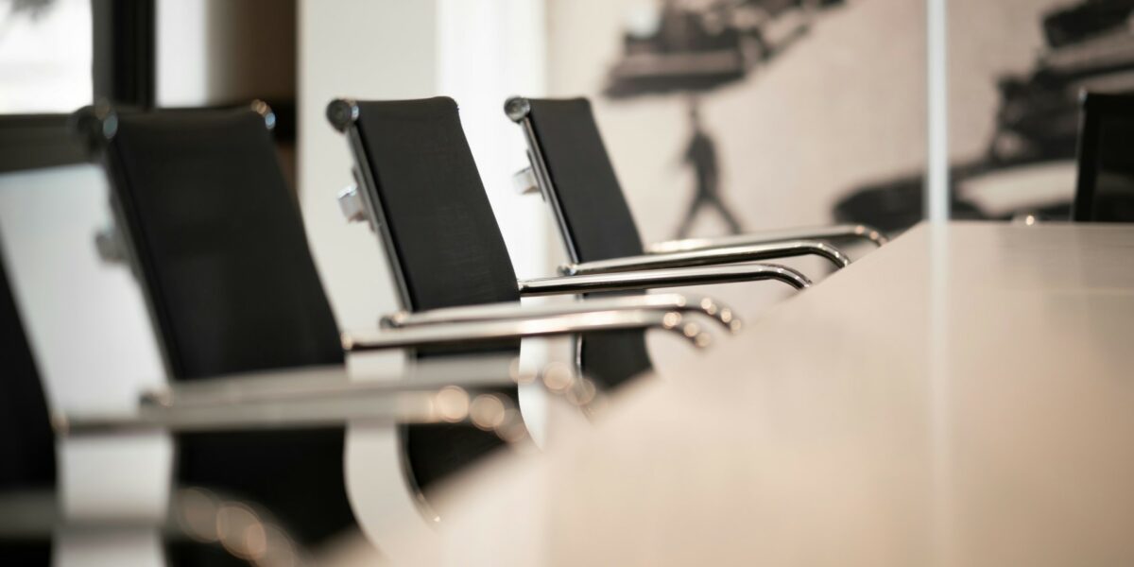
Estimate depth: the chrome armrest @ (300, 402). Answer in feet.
5.2 ft

